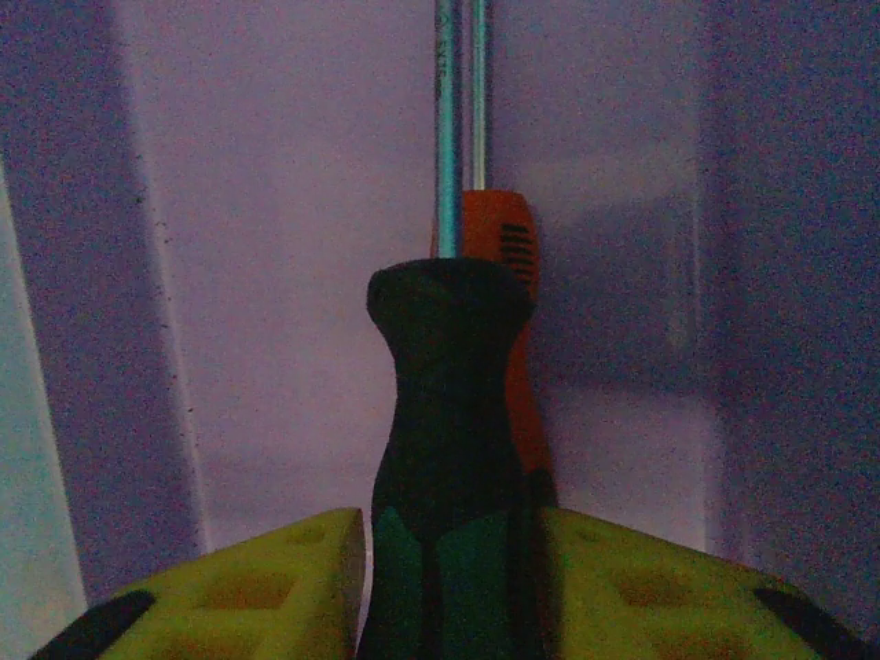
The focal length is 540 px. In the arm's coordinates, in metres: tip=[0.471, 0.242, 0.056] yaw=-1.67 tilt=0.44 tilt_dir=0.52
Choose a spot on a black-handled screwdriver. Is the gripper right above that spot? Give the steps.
Black-handled screwdriver: at (447, 399)
Spot straight below the gripper: (450, 535)
Offset right in the picture ≈ 0.005 m
Offset up in the picture ≈ 0.028 m
Picture right, in the arm's axes = (cos(yaw), sin(yaw)) = (cos(-1.67), sin(-1.67)) = (-0.099, -0.995)
Picture up, in the arm's axes = (-sin(yaw), cos(yaw)) = (0.995, -0.099)
Move = offset right × picture right + offset up × picture up = 0.005 × (-0.099, -0.995) + 0.028 × (0.995, -0.099) = (0.027, -0.008) m
Goal = tip + move = (0.471, 0.242) + (0.027, -0.008) = (0.498, 0.234) m
Distance to move = √(0.027² + (-0.008)²) = 0.028 m
Lined up (within 0.02 m)? 0.028 ≥ 0.02, so no
